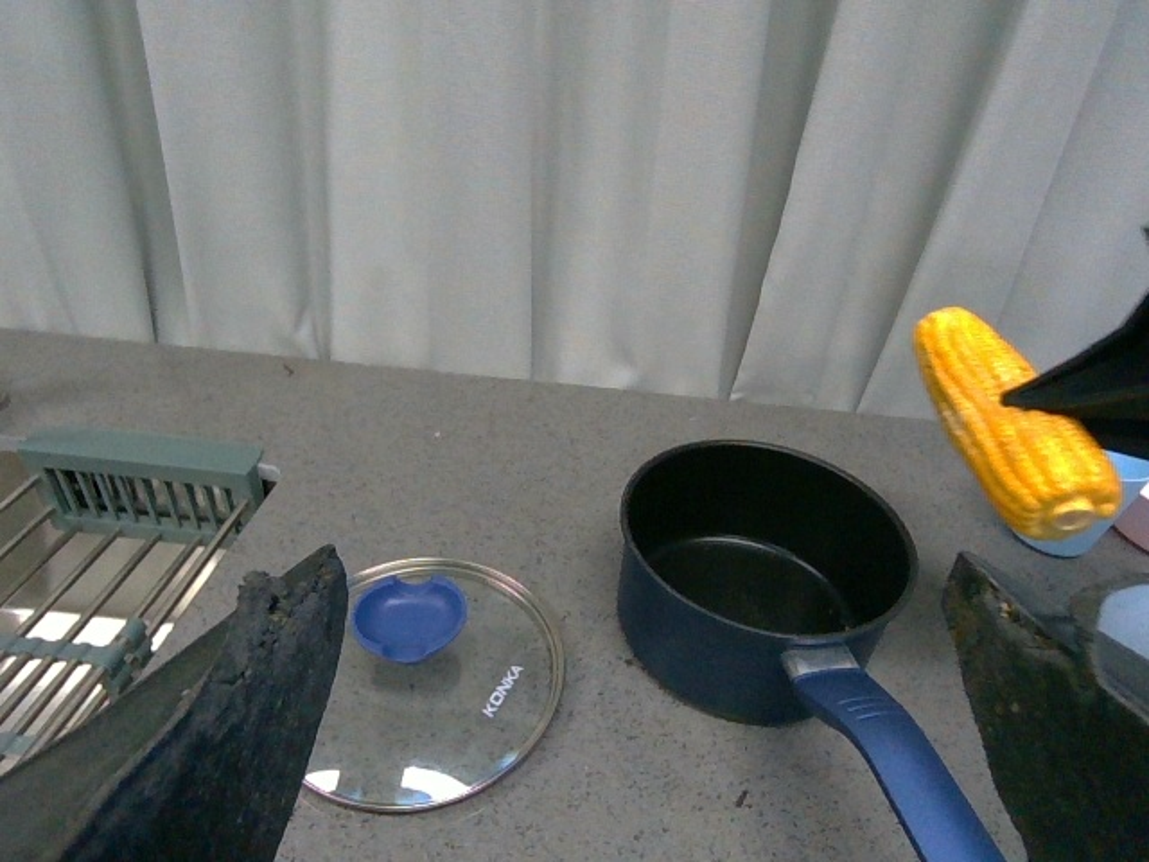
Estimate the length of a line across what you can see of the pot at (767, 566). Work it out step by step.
True size ≈ 13.5 cm
Edge pixels: (780, 723), (907, 531)
Size in the image = √((907 − 780)² + (723 − 531)²) = 230 px
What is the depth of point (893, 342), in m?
0.655
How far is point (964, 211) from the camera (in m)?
0.576
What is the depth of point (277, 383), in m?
0.685
